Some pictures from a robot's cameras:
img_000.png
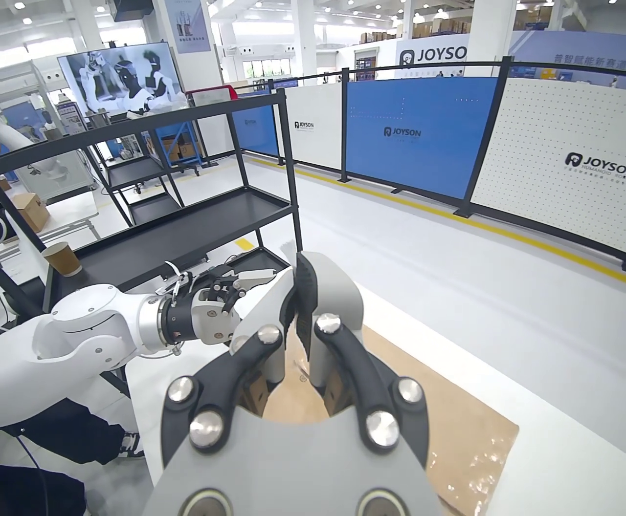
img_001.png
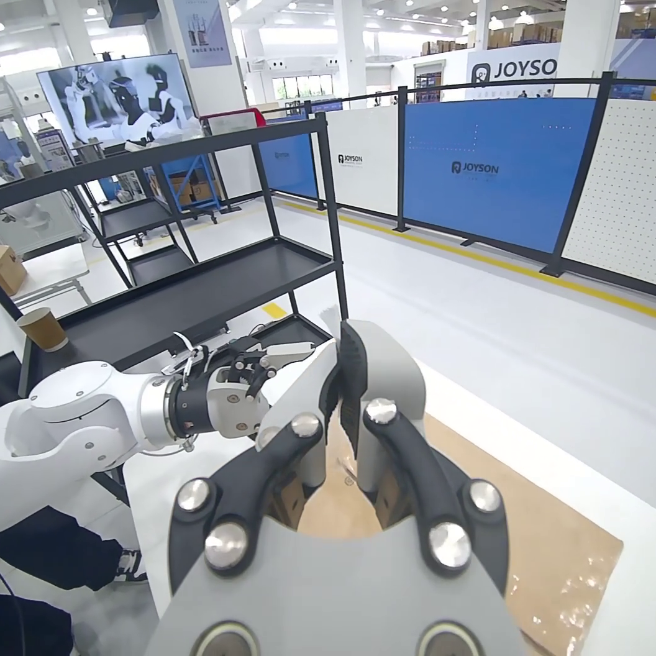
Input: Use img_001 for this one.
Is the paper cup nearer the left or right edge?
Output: left
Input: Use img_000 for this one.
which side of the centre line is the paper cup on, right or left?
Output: left
